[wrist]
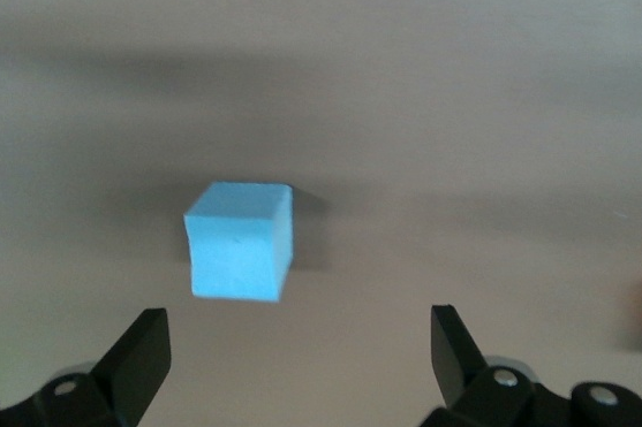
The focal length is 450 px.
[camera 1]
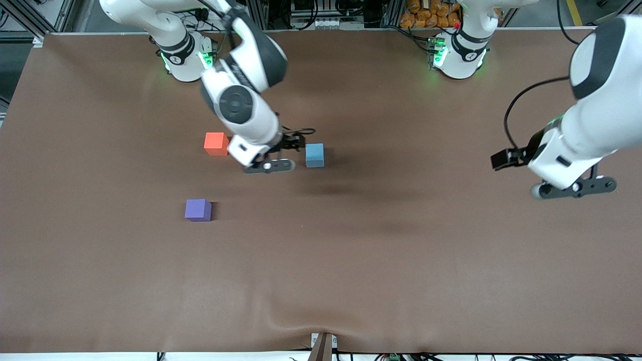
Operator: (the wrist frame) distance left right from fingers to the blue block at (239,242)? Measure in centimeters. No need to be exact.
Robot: Close to 4cm to the left.
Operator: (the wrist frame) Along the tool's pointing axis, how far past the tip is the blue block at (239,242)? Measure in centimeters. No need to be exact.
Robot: 10cm more.
